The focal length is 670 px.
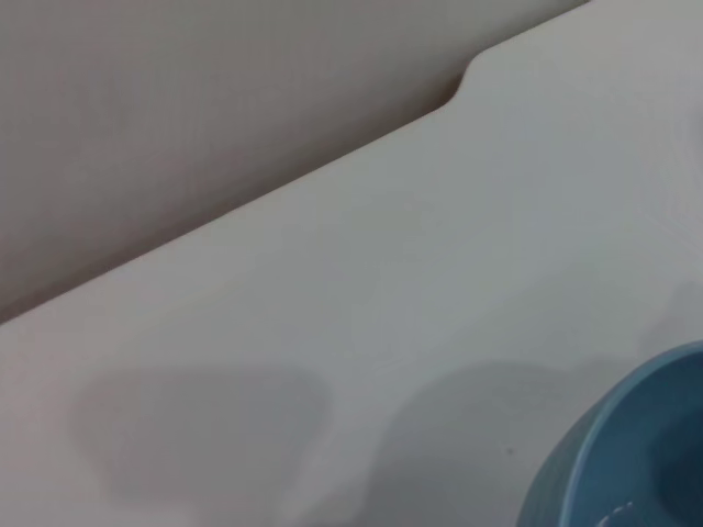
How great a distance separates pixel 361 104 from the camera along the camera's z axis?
419 millimetres

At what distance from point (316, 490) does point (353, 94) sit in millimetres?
237

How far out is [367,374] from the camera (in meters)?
0.305

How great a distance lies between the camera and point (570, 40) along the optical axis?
468 mm

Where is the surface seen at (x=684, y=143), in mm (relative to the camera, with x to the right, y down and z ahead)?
(210, -76, 418)

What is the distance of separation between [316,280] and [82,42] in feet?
0.478

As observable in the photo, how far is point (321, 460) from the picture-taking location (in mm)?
280

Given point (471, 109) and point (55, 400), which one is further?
point (471, 109)

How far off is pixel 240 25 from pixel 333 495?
0.211m

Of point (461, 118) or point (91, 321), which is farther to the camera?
point (461, 118)

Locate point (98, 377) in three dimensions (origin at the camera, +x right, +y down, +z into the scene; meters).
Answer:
(-0.106, 0.048, 0.291)

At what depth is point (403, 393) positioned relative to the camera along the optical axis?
30.1 cm

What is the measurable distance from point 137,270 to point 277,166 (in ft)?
0.394

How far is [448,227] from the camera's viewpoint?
1.178ft

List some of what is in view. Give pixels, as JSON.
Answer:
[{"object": "bowl", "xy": [626, 450]}]

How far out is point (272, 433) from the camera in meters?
0.284

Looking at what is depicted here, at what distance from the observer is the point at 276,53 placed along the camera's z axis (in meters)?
0.337
